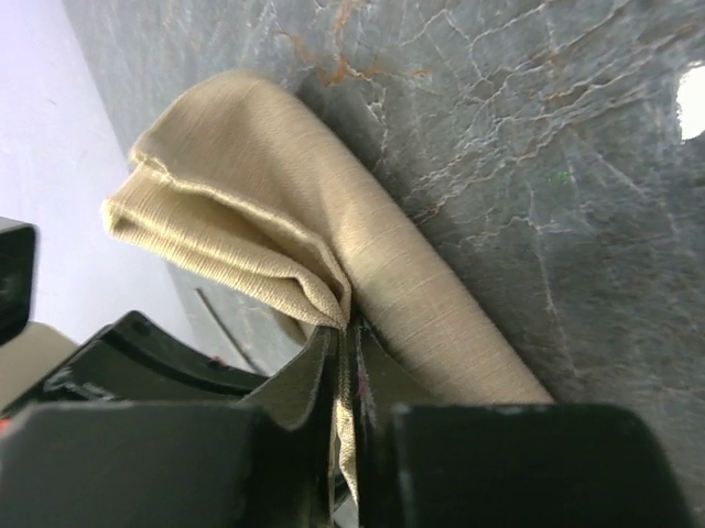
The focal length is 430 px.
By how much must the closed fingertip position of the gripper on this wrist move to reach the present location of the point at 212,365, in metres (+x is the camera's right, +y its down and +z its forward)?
(-0.053, 0.019, 0.022)

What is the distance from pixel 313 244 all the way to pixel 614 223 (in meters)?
0.080

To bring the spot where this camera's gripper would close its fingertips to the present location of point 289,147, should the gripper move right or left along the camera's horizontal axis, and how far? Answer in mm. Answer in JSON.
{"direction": "left", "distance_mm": 18}

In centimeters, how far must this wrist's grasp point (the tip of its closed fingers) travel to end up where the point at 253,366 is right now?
24.8

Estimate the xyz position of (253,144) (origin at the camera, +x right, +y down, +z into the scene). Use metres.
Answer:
(-0.032, -0.040, 0.144)

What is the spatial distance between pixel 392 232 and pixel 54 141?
22.57 inches

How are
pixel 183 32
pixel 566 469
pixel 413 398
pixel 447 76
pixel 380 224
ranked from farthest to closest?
pixel 183 32 > pixel 380 224 > pixel 447 76 > pixel 413 398 > pixel 566 469

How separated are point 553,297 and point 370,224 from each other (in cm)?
5.3

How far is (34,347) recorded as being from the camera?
0.151 meters

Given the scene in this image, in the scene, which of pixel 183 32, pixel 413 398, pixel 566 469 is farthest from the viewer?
pixel 183 32

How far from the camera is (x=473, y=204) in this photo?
11.2 centimetres

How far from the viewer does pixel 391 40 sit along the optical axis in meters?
0.114

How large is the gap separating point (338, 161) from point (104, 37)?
36.6cm

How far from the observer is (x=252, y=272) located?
0.133 m

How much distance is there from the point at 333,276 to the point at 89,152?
553mm

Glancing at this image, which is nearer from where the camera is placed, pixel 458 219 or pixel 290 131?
pixel 458 219

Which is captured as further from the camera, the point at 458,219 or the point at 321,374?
the point at 458,219

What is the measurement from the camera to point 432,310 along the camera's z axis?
117 mm

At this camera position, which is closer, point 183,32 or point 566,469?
point 566,469

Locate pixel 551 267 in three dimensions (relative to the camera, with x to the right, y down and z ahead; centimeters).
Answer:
(4.7, 0.1, 10.0)

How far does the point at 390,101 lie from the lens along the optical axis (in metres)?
0.123

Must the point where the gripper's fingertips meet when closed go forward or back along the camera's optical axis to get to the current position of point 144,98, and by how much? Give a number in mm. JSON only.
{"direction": "forward", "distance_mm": 194}

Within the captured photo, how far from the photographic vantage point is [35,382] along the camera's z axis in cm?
13.7

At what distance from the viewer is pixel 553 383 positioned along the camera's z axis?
112mm

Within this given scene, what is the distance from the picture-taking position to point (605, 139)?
8.1 centimetres

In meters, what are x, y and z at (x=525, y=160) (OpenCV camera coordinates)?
(0.039, -0.023, 0.096)

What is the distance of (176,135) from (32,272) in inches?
3.04
